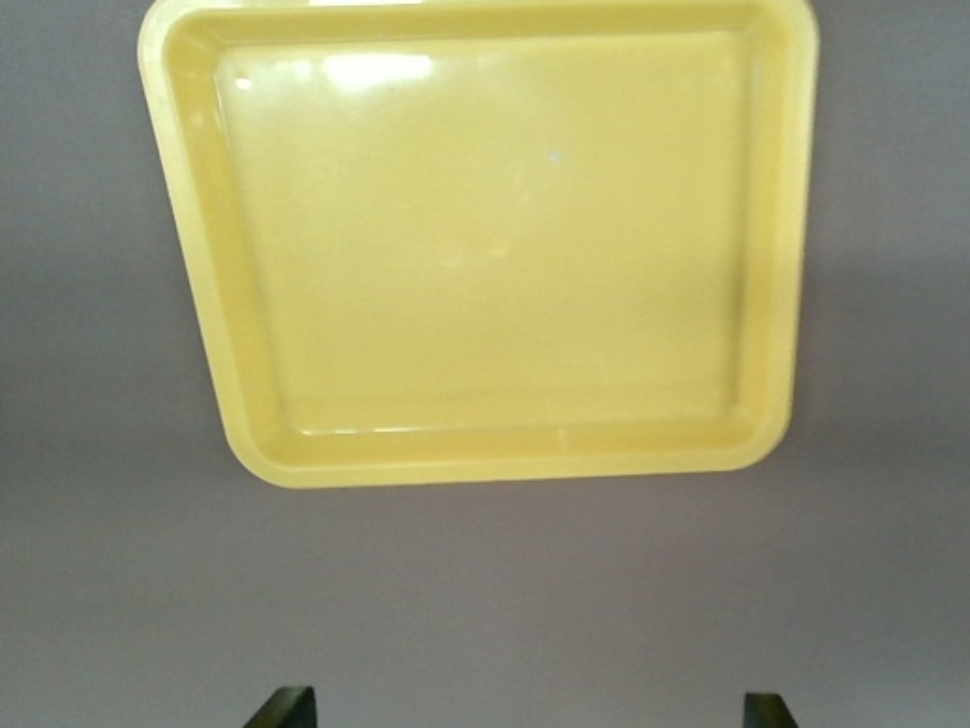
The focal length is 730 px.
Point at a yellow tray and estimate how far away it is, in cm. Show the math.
Pixel: (490, 224)
Edge pixels: (181, 237), (802, 237)
Span in the image = 802 - 181 = 621 px
Physical span ~ 33.4 cm
Distance from the camera = focal length * physical span / span in the image = 730 * 33.4 / 621 = 39.3 cm
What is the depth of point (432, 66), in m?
0.38
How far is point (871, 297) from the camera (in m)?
0.43
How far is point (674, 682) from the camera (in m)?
0.54
